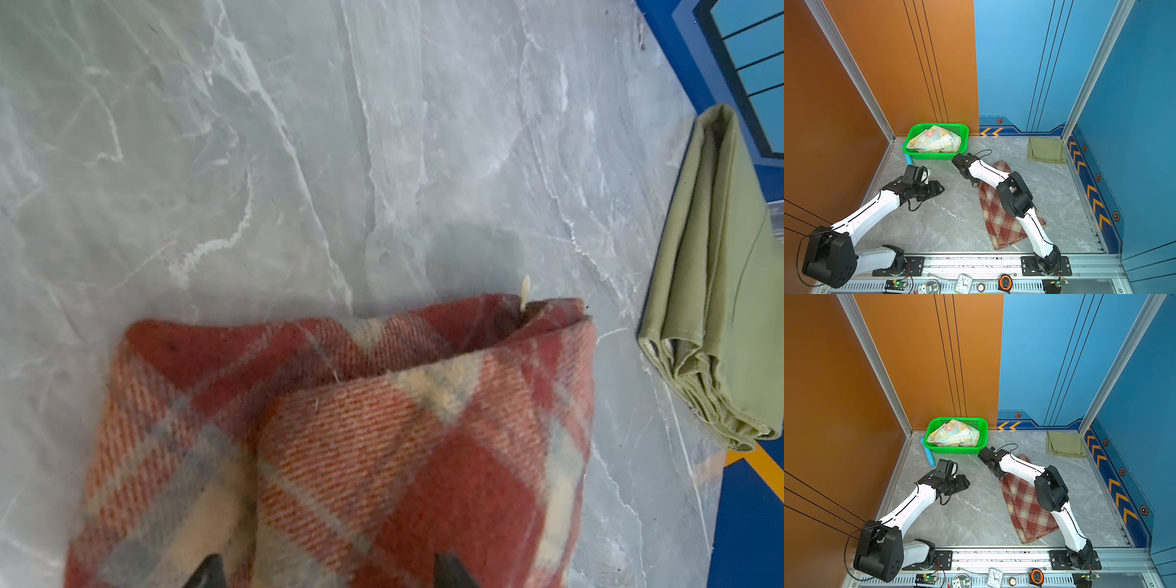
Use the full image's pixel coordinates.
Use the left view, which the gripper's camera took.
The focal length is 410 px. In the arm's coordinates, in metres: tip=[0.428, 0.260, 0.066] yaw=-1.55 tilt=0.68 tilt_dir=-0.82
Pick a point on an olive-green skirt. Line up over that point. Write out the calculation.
Olive-green skirt: pixel (723, 289)
Spot straight below the gripper: (292, 542)
Gap right in the picture ≈ 0.344 m
Gap up in the picture ≈ 0.076 m
Picture right, in the arm's axes = (cos(yaw), sin(yaw)) = (cos(-1.55), sin(-1.55)) = (0.021, -1.000)
Picture up, in the arm's axes = (-sin(yaw), cos(yaw)) = (1.000, 0.021)
Move = gap right × picture right + gap up × picture up = 0.344 × (0.021, -1.000) + 0.076 × (1.000, 0.021) = (0.083, -0.342) m
Goal = tip + move = (0.428, 0.260) + (0.083, -0.342) = (0.511, -0.082) m
Length of the move = √(0.083² + (-0.342)²) = 0.352 m
Already lined up (within 0.02 m)? 0.352 ≥ 0.02, so no
